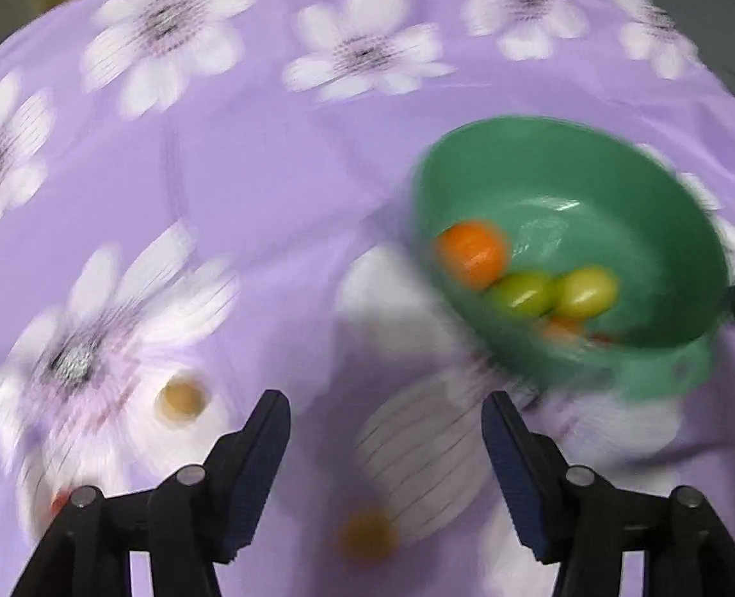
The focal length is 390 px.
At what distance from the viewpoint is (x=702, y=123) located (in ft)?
1.29

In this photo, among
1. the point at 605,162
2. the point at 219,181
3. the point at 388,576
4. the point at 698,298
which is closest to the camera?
the point at 388,576

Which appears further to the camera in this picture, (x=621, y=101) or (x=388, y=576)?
(x=621, y=101)

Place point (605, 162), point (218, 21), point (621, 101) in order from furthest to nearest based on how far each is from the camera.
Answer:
point (621, 101)
point (218, 21)
point (605, 162)

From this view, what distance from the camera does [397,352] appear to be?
0.21 m

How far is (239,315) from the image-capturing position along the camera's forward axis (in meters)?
0.22

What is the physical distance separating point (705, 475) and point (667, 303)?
4.87 inches

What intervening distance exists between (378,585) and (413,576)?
17mm

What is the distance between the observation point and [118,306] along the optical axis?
0.816 ft

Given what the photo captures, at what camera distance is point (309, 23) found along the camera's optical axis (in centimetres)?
44.7

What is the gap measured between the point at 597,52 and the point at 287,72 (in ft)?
1.70

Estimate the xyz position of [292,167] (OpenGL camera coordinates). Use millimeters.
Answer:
(-68, 116, -331)

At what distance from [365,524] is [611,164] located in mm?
289

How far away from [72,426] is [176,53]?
452 mm

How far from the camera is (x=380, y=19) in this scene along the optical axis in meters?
0.48

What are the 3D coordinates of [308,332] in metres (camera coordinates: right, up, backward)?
(-0.034, -0.019, -0.224)

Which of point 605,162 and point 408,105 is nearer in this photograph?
point 605,162

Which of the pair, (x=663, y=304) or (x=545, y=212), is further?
(x=545, y=212)

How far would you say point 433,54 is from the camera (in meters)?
0.52

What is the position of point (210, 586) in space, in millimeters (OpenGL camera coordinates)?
(-26, -46, -47)

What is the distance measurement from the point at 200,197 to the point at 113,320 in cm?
14.4

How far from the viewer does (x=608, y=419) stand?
18.6 cm

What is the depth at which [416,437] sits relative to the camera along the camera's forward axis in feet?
0.62
